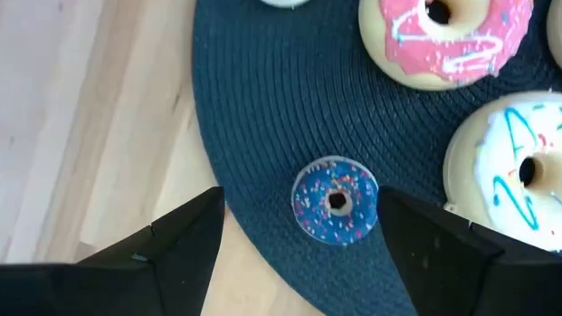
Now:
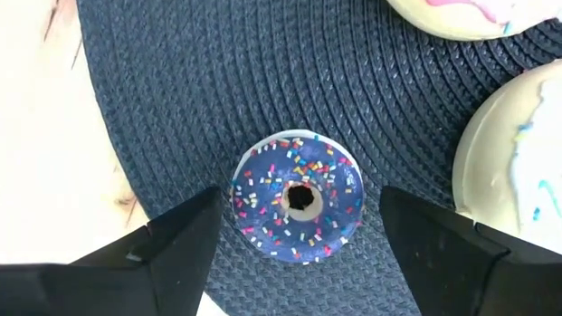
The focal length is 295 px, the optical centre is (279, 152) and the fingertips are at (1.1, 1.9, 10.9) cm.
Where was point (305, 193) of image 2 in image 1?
[340, 197]
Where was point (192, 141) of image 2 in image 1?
[263, 169]
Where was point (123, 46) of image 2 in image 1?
[218, 111]
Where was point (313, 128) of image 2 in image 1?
[342, 154]
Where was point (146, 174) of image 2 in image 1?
[235, 193]
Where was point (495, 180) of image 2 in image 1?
[466, 180]
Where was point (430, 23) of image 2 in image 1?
[409, 82]
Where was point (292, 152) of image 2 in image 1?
[330, 170]
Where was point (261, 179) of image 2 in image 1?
[311, 189]
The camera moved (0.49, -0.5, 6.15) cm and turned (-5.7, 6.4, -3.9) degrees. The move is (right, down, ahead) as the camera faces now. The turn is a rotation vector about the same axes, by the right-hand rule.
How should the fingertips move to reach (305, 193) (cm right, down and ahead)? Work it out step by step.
Match in image 1: (340, 197)
Lens distortion: small
Without the rotation = (340, 197) rotated by (5.7, -6.4, 3.9) degrees = (304, 170)
Disparity in y = 170 − 193 = -23 px
Pixels from centre = 170 − 152 = 18 px
Depth = (focal length × move down − pixels from centre × move ahead) ÷ disparity = (295 × (-0.5) − 18 × 6.15) ÷ (-23) = (-147.5 − 110.7) ÷ (-23) = -258.2 ÷ (-23) = 11.2 cm
Right of the camera = (x − centre x) × depth ÷ focal length = (305 − 279) × 11.2 ÷ 295 = 1.0 cm
Down from the camera = (y − centre y) × depth ÷ focal length = (193 − 152) × 11.2 ÷ 295 = 1.6 cm
Offset = (right, down, depth) − fingertips = (1.0, 1.6, 11.2) − (1.1, 1.9, 10.9) = (-0.1, -0.3, 0.3) cm
Between the fingers? yes
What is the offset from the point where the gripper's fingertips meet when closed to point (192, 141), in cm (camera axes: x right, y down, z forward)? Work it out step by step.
Match in image 1: (263, 169)
Lens distortion: small
Without the rotation = (263, 169) rotated by (5.7, -6.4, 3.9) degrees = (229, 137)
Disparity in x = 229 − 192 = 37 px
Pixels from centre = 229 − 279 = -50 px
Depth = (focal length × move right − pixels from centre × move ahead) ÷ disparity = (295 × 0.49 − (-50) × 6.15) ÷ 37 = (144.55 − (-307.5)) ÷ 37 = 452.05 ÷ 37 = 12.2 cm
Right of the camera = (x − centre x) × depth ÷ focal length = (192 − 279) × 12.2 ÷ 295 = -3.6 cm
Down from the camera = (y − centre y) × depth ÷ focal length = (141 − 152) × 12.2 ÷ 295 = -0.5 cm
Offset = (right, down, depth) − fingertips = (-3.6, -0.5, 12.2) − (1.1, 1.9, 10.9) = (-4.7, -2.4, 1.3) cm
Between the fingers? no
